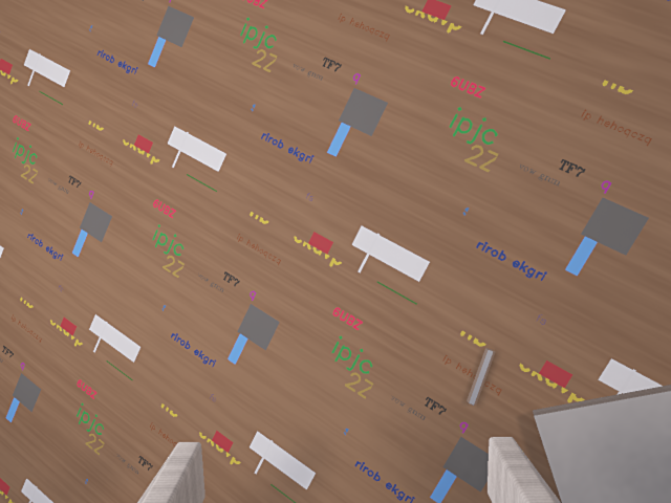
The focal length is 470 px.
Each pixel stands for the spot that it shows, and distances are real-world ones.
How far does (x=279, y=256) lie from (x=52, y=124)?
0.21 metres

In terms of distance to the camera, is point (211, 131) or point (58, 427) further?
point (58, 427)

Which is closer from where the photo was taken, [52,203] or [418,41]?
[418,41]

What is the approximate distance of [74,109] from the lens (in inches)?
13.87

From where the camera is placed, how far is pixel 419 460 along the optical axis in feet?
0.90

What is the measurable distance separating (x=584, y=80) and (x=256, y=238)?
209 millimetres

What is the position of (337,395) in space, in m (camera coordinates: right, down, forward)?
(0.001, 0.089, 0.290)

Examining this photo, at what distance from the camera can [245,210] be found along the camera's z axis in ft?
1.01

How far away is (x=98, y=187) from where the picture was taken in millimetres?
346

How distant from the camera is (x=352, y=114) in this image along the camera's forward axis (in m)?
0.28

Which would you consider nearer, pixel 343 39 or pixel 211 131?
pixel 343 39

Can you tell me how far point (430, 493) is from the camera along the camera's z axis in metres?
0.27

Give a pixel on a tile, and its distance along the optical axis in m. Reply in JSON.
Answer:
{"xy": [610, 447], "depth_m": 0.236}

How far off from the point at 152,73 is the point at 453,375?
285 millimetres

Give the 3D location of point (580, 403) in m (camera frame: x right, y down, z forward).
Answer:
(0.128, 0.080, 0.244)

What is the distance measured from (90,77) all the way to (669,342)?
40.7cm

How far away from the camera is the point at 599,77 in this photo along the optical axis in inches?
9.56

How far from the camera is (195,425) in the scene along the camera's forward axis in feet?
1.06
